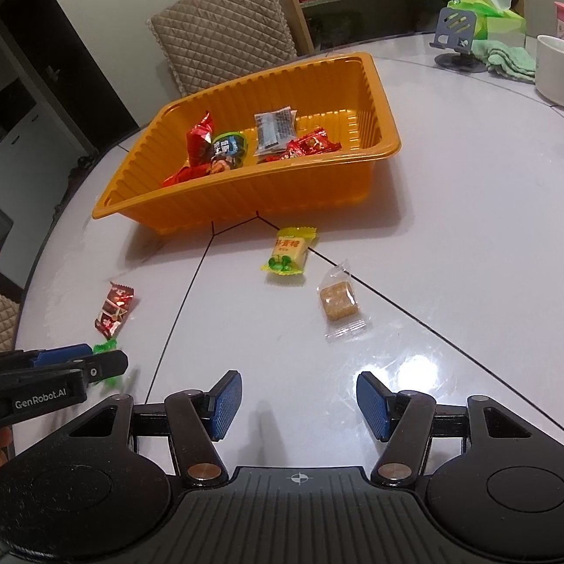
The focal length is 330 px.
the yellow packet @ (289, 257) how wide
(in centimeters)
2.5 cm.

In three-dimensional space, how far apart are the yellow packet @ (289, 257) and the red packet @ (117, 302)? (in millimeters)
166 mm.

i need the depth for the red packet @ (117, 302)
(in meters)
0.266 m.

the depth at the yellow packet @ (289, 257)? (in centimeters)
23.6 cm.

